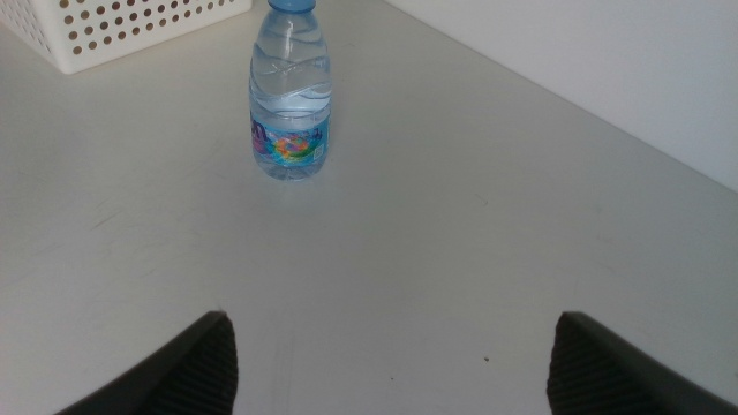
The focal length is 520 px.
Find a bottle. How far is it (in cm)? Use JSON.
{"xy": [291, 62], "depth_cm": 38.1}
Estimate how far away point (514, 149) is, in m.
0.518
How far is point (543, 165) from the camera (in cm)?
50.8
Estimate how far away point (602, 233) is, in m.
0.459
